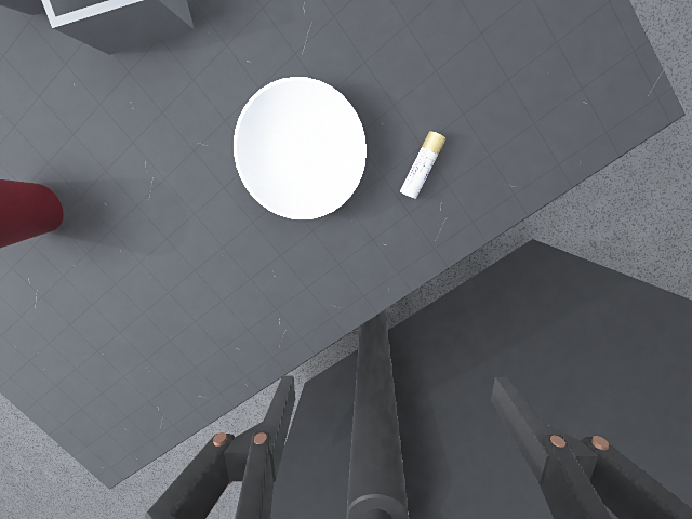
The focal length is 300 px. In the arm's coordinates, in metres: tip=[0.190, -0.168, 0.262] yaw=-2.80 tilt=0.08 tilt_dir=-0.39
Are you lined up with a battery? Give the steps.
Battery: at (423, 164)
Spot straight below the gripper: (380, 266)
Error right in the image ~ 0.040 m
Error up in the image ~ 0.112 m
Image right, in the arm's axes = (cos(yaw), sin(yaw)) = (cos(-2.80), sin(-2.80)) = (-0.942, -0.335)
Image up, in the arm's axes = (-sin(yaw), cos(yaw)) = (0.335, -0.942)
Move = error right * image right + error up * image up = 0.040 * (-0.942, -0.335) + 0.112 * (0.335, -0.942) = (0.000, -0.119) m
New position = tip + move = (0.190, -0.168) + (0.000, -0.119) = (0.190, -0.287) m
Length of the move = sqrt(0.000**2 + (-0.119)**2) = 0.119 m
Lined up (within 0.02 m)? 0.119 >= 0.02, so no
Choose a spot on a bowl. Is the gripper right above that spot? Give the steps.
Bowl: at (300, 148)
Spot straight below the gripper: (380, 266)
Error right in the image ~ -0.087 m
Error up in the image ~ 0.131 m
Image right, in the arm's axes = (cos(yaw), sin(yaw)) = (cos(-2.80), sin(-2.80)) = (-0.942, -0.335)
Image up, in the arm's axes = (-sin(yaw), cos(yaw)) = (0.335, -0.942)
Move = error right * image right + error up * image up = -0.087 * (-0.942, -0.335) + 0.131 * (0.335, -0.942) = (0.126, -0.094) m
New position = tip + move = (0.190, -0.168) + (0.126, -0.094) = (0.316, -0.262) m
Length of the move = sqrt(0.126**2 + (-0.094)**2) = 0.157 m
Lined up (within 0.02 m)? 0.157 >= 0.02, so no
